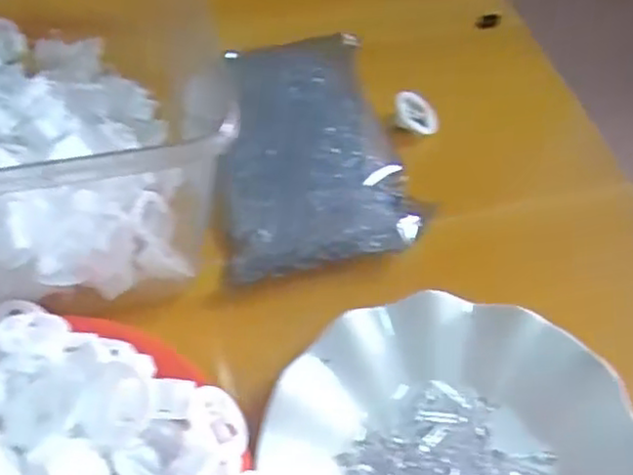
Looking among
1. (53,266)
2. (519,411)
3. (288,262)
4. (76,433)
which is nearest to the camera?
(76,433)

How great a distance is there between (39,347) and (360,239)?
0.180 m

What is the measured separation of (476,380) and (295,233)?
126 mm

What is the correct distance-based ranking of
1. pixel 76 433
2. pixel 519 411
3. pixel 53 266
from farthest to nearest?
1. pixel 519 411
2. pixel 53 266
3. pixel 76 433

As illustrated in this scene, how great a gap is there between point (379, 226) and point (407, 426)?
0.375 feet

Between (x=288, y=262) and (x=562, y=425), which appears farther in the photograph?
(x=288, y=262)

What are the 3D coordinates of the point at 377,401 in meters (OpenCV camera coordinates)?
(0.031, 0.083, 0.346)

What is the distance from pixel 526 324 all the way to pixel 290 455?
13.9 cm

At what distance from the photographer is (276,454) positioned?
31.4cm

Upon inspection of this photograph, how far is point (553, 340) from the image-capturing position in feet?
1.155

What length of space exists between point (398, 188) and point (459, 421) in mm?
147

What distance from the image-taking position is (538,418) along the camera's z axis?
34.4 cm

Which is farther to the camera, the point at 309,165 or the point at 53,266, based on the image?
the point at 309,165

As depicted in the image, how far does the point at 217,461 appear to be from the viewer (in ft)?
0.936

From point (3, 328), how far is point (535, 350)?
10.29 inches

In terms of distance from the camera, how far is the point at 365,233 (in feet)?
1.270

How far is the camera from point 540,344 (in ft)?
1.161

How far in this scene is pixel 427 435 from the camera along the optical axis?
13.16 inches

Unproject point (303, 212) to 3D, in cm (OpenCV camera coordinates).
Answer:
(-0.8, -1.4, 38.7)

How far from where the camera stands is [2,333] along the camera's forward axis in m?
0.300

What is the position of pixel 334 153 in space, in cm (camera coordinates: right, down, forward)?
(1.1, -5.1, 41.3)

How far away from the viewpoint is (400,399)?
1.140 feet
